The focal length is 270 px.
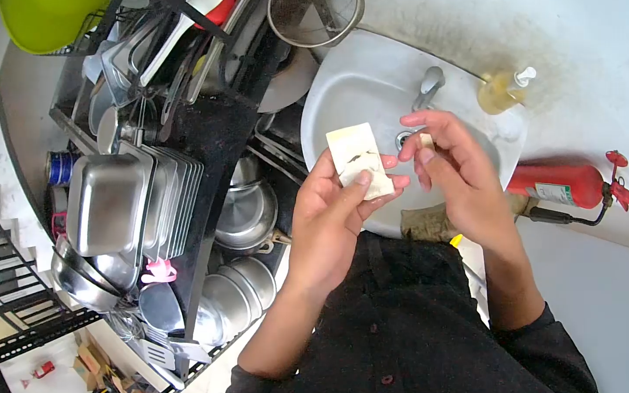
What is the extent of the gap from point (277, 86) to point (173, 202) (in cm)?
61.7

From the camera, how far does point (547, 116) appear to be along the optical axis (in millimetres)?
442

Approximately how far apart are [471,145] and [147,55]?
42.4 cm

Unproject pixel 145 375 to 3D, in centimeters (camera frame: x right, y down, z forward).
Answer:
(-200.1, 198.8, 208.7)

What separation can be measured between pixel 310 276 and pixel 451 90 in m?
0.530

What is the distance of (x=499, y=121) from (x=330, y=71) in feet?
1.361

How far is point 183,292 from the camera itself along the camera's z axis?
0.466 m

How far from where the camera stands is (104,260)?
447 millimetres

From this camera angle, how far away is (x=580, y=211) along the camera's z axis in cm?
41.7

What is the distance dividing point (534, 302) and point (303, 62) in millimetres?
869

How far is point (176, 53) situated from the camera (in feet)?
1.023

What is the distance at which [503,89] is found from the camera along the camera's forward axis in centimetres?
39.6

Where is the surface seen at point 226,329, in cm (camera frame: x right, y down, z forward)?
(-27.7, 40.2, 71.9)

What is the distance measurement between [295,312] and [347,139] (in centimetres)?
17.1

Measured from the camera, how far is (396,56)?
22.22 inches

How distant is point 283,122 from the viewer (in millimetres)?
918

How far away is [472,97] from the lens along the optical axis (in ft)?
1.644

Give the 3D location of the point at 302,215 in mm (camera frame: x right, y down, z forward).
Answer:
(-10, 16, 229)
